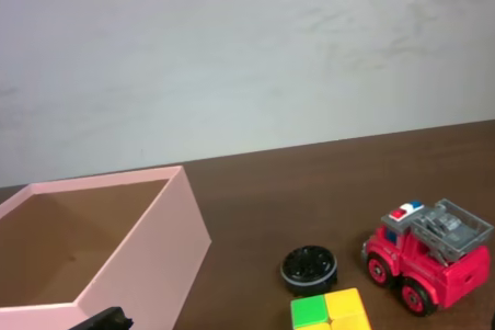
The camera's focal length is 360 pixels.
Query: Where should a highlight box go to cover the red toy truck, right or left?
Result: right
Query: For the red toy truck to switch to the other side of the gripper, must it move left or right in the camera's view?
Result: left
